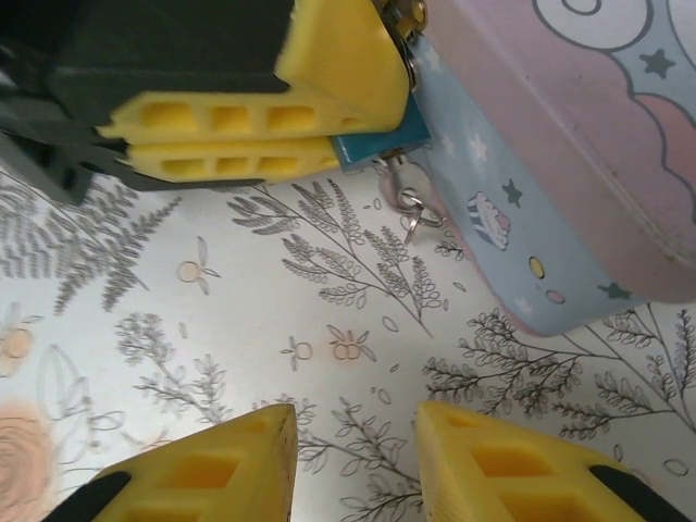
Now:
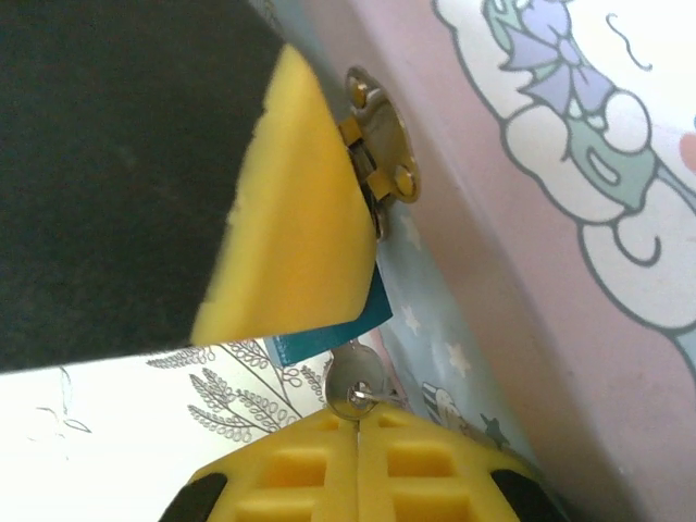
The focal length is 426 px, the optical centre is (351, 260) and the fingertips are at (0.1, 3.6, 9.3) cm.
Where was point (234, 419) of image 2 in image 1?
[315, 267]
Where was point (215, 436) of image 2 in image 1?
[302, 280]
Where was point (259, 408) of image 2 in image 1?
[332, 260]
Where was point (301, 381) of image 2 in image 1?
[364, 240]
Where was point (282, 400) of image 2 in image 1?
[349, 254]
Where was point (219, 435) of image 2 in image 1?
[304, 279]
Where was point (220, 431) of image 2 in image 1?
[305, 276]
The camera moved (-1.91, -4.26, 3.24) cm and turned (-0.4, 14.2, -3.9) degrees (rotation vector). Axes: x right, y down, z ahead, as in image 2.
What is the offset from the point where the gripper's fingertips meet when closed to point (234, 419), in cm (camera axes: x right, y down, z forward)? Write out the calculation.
In image 1: (315, 267)
Lens distortion: small
With the camera's turn undone = (315, 267) rotated by (0.4, -14.2, 3.9) degrees = (204, 258)
Disparity in y = 258 − 419 = -161 px
Pixels from centre = 258 − 260 = -2 px
Depth = (focal length × move down − pixels from centre × move ahead) ÷ disparity = (426 × (-4.26) − (-2) × 3.24) ÷ (-161) = (-1814.76 − (-6.48)) ÷ (-161) = -1808.28 ÷ (-161) = 11.2 cm
Right of the camera = (x − centre x) × depth ÷ focal length = (234 − 351) × 11.2 ÷ 426 = -3.1 cm
Down from the camera = (y − centre y) × depth ÷ focal length = (419 − 260) × 11.2 ÷ 426 = 4.2 cm
Offset = (right, down, depth) − fingertips = (-3.1, 4.2, 11.2) − (0.1, 3.6, 9.3) = (-3.2, 0.6, 1.9) cm
Between the fingers? maybe
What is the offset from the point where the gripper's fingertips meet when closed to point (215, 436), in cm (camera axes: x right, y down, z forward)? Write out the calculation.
In image 1: (302, 280)
Lens distortion: small
With the camera's turn undone = (302, 280) rotated by (0.4, -14.2, 3.9) degrees = (188, 271)
Disparity in y = 271 − 436 = -165 px
Pixels from centre = 271 − 260 = 11 px
Depth = (focal length × move down − pixels from centre × move ahead) ÷ disparity = (426 × (-4.26) − 11 × 3.24) ÷ (-165) = (-1814.76 − 35.64) ÷ (-165) = -1850.4 ÷ (-165) = 11.2 cm
Right of the camera = (x − centre x) × depth ÷ focal length = (215 − 351) × 11.2 ÷ 426 = -3.6 cm
Down from the camera = (y − centre y) × depth ÷ focal length = (436 − 260) × 11.2 ÷ 426 = 4.6 cm
Offset = (right, down, depth) − fingertips = (-3.6, 4.6, 11.2) − (0.1, 3.6, 9.3) = (-3.7, 1.0, 1.9) cm
Between the fingers? maybe
